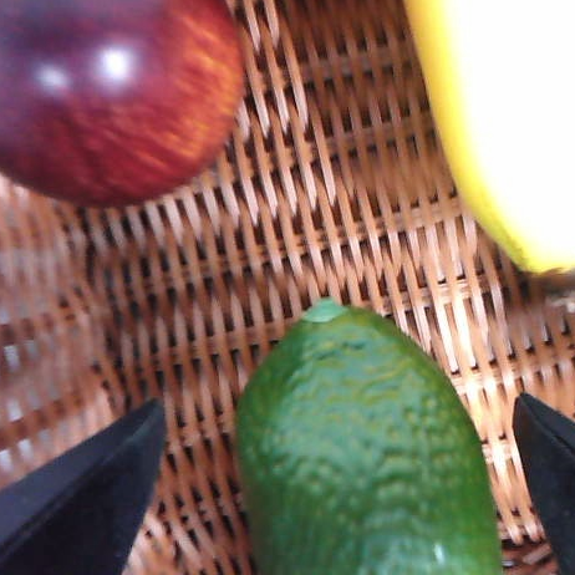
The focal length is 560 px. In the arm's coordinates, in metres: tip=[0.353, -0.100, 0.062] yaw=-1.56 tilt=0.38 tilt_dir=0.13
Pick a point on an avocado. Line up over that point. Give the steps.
Avocado: at (364, 456)
Spot straight below the gripper: (346, 412)
Error right in the image ≈ 0.004 m
Error up in the image ≈ -0.003 m
Image right, in the arm's axes = (cos(yaw), sin(yaw)) = (cos(-1.56), sin(-1.56)) = (0.011, -1.000)
Image up, in the arm's axes = (-sin(yaw), cos(yaw)) = (1.000, 0.011)
Move = error right * image right + error up * image up = 0.004 * (0.011, -1.000) + (-0.003) * (1.000, 0.011) = (-0.003, -0.004) m
Target = tip + move = (0.353, -0.100) + (-0.003, -0.004) = (0.350, -0.104) m
Distance to move = sqrt((-0.003)^2 + (-0.004)^2) = 0.005 m
Already lined up (within 0.02 m)? 0.005 < 0.02, so yes
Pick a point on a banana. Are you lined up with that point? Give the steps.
Banana: at (525, 116)
Spot straight below the gripper: (346, 412)
Error right in the image ≈ 0.038 m
Error up in the image ≈ 0.063 m
Image right, in the arm's axes = (cos(yaw), sin(yaw)) = (cos(-1.56), sin(-1.56)) = (0.011, -1.000)
Image up, in the arm's axes = (-sin(yaw), cos(yaw)) = (1.000, 0.011)
Move = error right * image right + error up * image up = 0.038 * (0.011, -1.000) + 0.063 * (1.000, 0.011) = (0.063, -0.037) m
Target = tip + move = (0.353, -0.100) + (0.063, -0.037) = (0.416, -0.137) m
Distance to move = sqrt(0.063^2 + (-0.037)^2) = 0.073 m
Lined up (within 0.02 m)? 0.073 >= 0.02, so no
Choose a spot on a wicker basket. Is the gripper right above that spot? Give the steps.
Wicker basket: at (345, 227)
Spot straight below the gripper: (346, 412)
Error right in the image ≈ -0.002 m
Error up in the image ≈ 0.045 m
Image right, in the arm's axes = (cos(yaw), sin(yaw)) = (cos(-1.56), sin(-1.56)) = (0.011, -1.000)
Image up, in the arm's axes = (-sin(yaw), cos(yaw)) = (1.000, 0.011)
Move = error right * image right + error up * image up = -0.002 * (0.011, -1.000) + 0.045 * (1.000, 0.011) = (0.045, 0.002) m
Target = tip + move = (0.353, -0.100) + (0.045, 0.002) = (0.398, -0.098) m
Distance to move = sqrt(0.045^2 + 0.002^2) = 0.045 m
Lined up (within 0.02 m)? 0.045 >= 0.02, so no
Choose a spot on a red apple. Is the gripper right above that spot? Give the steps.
Red apple: at (85, 82)
Spot straight below the gripper: (346, 412)
Error right in the image ≈ -0.045 m
Error up in the image ≈ 0.064 m
Image right, in the arm's axes = (cos(yaw), sin(yaw)) = (cos(-1.56), sin(-1.56)) = (0.011, -1.000)
Image up, in the arm's axes = (-sin(yaw), cos(yaw)) = (1.000, 0.011)
Move = error right * image right + error up * image up = -0.045 * (0.011, -1.000) + 0.064 * (1.000, 0.011) = (0.064, 0.046) m
Target = tip + move = (0.353, -0.100) + (0.064, 0.046) = (0.417, -0.054) m
Distance to move = sqrt(0.064^2 + 0.046^2) = 0.079 m
Lined up (within 0.02 m)? 0.079 >= 0.02, so no
